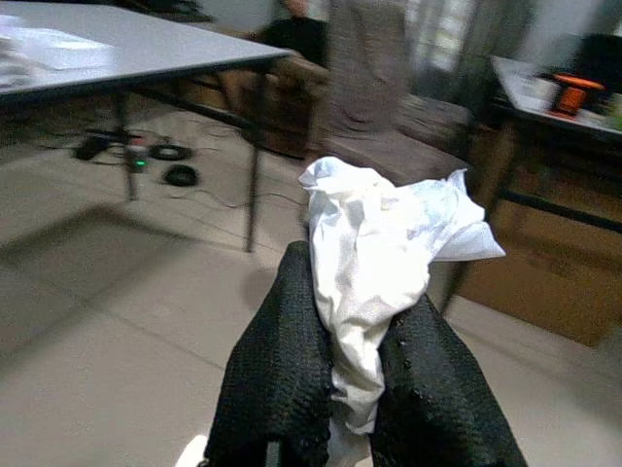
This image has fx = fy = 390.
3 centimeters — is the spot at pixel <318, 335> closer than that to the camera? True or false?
false
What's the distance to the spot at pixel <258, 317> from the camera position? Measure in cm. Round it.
Its depth is about 7 centimeters.
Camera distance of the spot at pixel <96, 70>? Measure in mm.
It's roughly 626 millimeters from the lens.
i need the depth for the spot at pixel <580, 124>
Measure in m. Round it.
Roughly 0.84 meters.
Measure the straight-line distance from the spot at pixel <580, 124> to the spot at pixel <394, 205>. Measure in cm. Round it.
I'd say 96 centimeters.
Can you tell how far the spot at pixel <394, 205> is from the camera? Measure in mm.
Maybe 82 millimeters.
